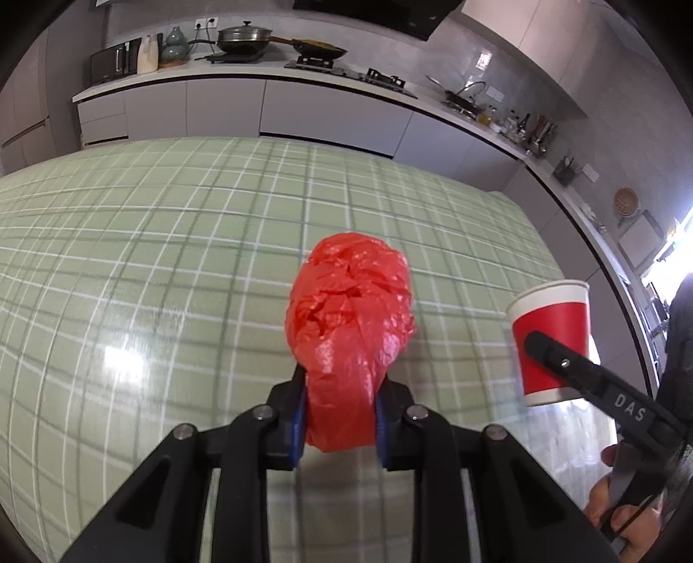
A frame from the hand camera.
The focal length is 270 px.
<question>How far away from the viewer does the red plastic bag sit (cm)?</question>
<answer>10.1 cm</answer>
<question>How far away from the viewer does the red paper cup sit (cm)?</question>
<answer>13.1 cm</answer>
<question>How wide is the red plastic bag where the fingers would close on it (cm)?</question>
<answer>5.4 cm</answer>
